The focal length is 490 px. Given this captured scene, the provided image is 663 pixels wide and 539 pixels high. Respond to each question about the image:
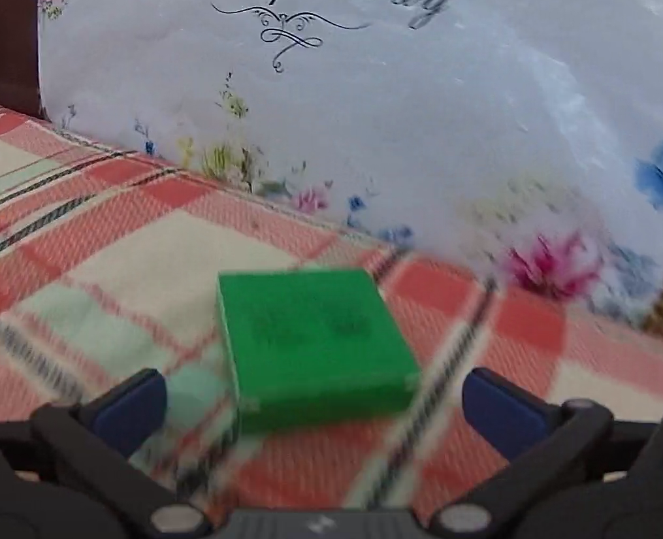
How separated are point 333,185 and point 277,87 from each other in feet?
0.208

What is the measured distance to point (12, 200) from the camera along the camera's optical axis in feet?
0.739

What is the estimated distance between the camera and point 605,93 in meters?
0.189

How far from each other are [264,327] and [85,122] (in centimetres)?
28.2

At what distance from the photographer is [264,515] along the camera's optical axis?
0.187 ft

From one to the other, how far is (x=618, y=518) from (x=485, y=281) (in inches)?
7.63

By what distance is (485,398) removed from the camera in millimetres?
116

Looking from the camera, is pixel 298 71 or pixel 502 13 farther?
pixel 298 71

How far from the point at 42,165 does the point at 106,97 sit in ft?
0.260

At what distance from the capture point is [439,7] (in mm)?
202

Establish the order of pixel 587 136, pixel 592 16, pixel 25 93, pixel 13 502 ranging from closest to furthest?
pixel 13 502, pixel 592 16, pixel 587 136, pixel 25 93

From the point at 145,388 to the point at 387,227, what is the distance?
0.595 feet

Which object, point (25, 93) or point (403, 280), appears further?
point (25, 93)

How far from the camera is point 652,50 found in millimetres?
169

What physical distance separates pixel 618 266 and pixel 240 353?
0.194 metres

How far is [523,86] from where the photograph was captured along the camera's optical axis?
0.204 meters

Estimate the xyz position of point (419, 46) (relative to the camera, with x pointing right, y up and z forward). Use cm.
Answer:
(4.3, 10.8, 21.5)

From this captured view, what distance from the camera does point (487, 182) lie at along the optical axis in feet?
0.761

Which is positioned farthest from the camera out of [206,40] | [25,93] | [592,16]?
[25,93]

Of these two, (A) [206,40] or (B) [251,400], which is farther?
(A) [206,40]

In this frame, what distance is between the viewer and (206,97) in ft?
0.909

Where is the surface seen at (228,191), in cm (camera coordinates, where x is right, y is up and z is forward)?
(-6.0, 4.5, 27.4)

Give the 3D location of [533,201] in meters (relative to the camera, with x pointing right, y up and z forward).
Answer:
(0.101, 0.034, 0.227)
